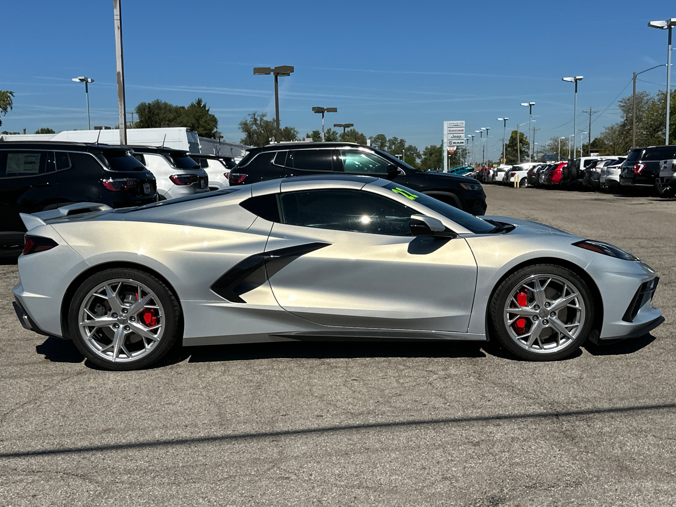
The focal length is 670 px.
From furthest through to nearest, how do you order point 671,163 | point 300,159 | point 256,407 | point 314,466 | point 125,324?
point 671,163 → point 300,159 → point 125,324 → point 256,407 → point 314,466

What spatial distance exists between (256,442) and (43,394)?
5.57 feet

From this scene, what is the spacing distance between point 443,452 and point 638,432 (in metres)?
1.06

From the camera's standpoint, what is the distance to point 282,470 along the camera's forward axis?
3.18 metres

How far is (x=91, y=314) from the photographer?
15.7ft

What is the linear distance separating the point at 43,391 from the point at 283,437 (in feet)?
6.10

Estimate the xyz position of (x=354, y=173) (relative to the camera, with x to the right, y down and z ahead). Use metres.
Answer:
(0.28, -1.37, 11.38)

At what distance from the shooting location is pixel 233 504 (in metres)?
2.85

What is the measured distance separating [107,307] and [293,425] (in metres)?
1.86

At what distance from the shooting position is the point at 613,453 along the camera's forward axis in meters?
3.27

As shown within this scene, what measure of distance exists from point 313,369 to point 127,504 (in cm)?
203

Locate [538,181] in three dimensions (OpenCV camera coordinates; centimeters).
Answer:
(1260, -454, 4206)

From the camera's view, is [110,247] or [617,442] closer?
[617,442]

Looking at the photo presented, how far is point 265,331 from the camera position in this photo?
4.71 m

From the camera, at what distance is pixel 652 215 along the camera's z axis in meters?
16.6

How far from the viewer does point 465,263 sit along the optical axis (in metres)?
4.66

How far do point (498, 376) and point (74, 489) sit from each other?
8.91 ft

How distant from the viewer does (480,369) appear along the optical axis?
4648 millimetres

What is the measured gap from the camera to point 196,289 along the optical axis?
15.4ft

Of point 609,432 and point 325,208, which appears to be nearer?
point 609,432

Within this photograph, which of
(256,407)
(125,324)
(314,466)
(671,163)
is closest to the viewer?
(314,466)

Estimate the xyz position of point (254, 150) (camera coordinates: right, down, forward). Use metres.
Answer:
(-1.56, -1.93, 12.52)

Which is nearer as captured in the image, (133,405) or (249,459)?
(249,459)
